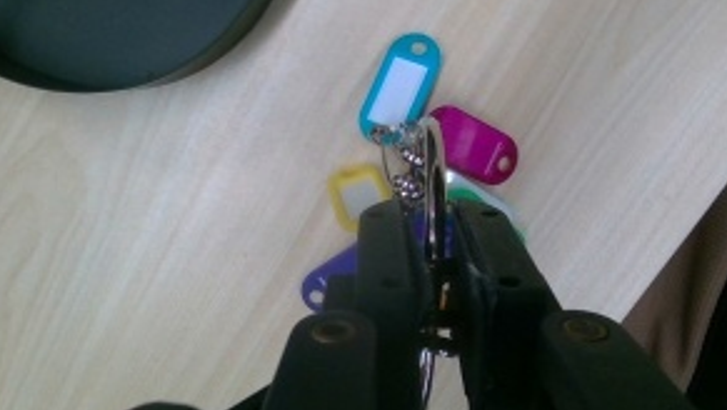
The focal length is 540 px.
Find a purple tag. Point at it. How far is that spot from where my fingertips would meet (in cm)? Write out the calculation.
Where the fingertips would meet: at (423, 246), depth ≈ 11.4 cm
Purple tag: at (478, 146), depth ≈ 21.6 cm
Forward = object depth - fingertip depth = 21.6 - 11.4 = 10.2 cm
Right of the fingertips ≈ 3.0 cm
Down from the fingertips ≈ -3.3 cm
Total distance = sqrt(forward^2 + right^2 + down^2) = sqrt(10.2^2 + 3.0^2 + (-3.3)^2) = 11.1 cm
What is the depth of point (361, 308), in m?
0.08
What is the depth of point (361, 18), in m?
0.21
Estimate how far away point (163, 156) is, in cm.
22.6
